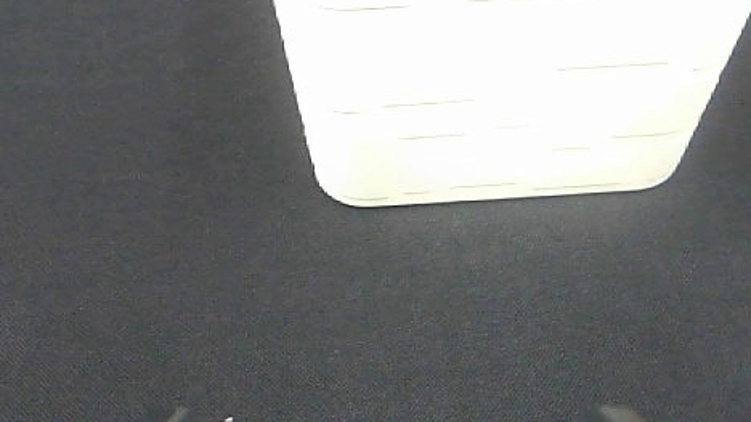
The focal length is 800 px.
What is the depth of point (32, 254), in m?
0.443
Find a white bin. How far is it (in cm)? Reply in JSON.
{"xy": [514, 61], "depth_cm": 37.4}
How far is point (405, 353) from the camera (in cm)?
39.9
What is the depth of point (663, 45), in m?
0.369
